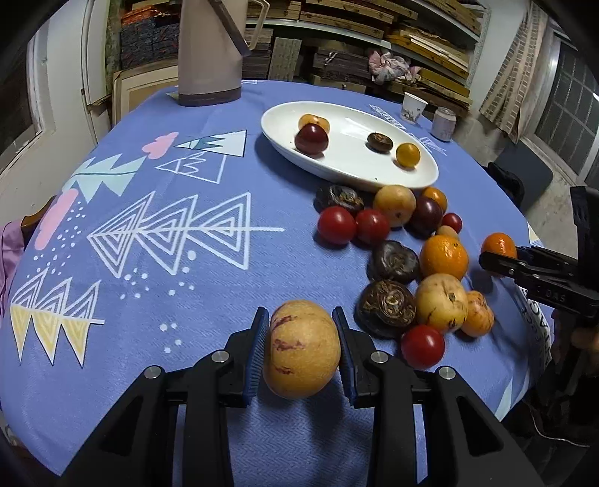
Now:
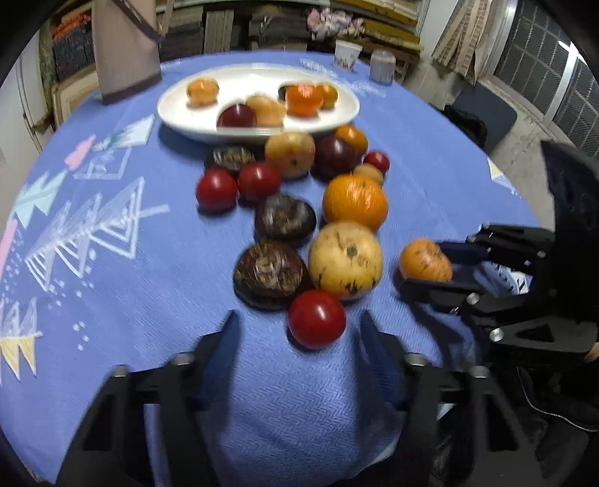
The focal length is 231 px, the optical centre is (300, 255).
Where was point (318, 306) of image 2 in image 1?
[429, 337]
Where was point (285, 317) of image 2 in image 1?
[394, 345]
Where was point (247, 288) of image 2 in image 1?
[375, 317]
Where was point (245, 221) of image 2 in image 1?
[357, 259]
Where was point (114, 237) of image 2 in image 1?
[220, 243]
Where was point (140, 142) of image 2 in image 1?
[236, 153]
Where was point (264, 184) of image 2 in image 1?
[381, 230]
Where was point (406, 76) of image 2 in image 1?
[455, 129]
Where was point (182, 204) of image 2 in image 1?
[295, 228]
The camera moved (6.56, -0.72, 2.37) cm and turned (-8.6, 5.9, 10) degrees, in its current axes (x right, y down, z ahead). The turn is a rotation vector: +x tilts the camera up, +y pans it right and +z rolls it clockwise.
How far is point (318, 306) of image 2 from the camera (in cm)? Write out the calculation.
Same point in image 1: (429, 337)
Lens distortion: too large to triangulate
Depth by eye ≈ 11.0 cm
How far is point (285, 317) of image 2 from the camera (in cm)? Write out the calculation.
Same point in image 1: (394, 345)
Lens distortion: too large to triangulate
Depth by eye ≈ 13.1 cm
